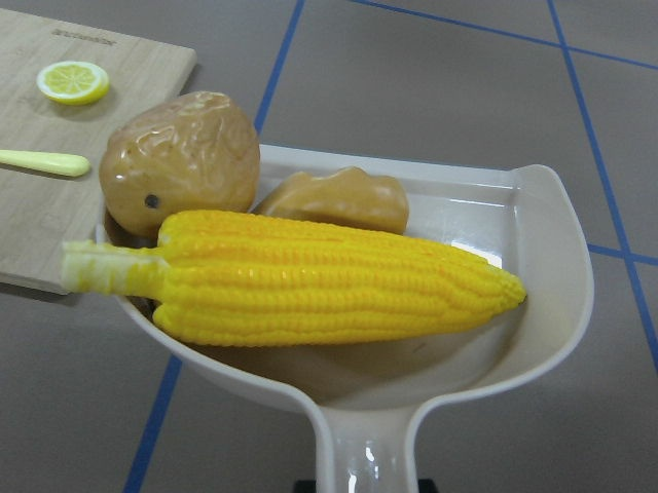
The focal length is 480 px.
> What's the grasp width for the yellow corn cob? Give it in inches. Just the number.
2.1
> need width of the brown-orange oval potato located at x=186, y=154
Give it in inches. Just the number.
2.7
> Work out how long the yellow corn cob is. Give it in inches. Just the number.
8.1
